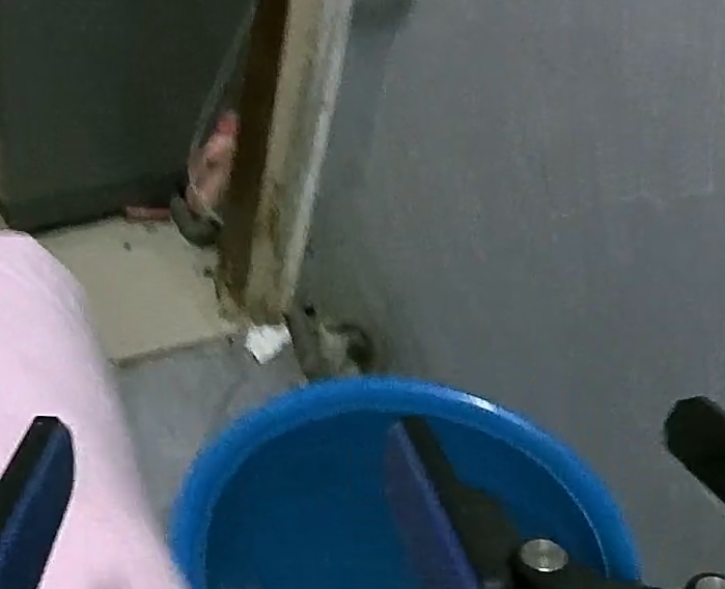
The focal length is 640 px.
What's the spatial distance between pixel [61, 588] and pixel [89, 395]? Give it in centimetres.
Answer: Roughly 9.5 centimetres
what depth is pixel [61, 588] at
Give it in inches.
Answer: Roughly 6.6 inches
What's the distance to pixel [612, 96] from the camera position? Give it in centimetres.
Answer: Roughly 62.0 centimetres
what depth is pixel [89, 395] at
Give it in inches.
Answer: Roughly 9.6 inches
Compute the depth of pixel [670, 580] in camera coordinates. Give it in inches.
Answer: Roughly 25.7 inches
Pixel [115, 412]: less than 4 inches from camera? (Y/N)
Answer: N
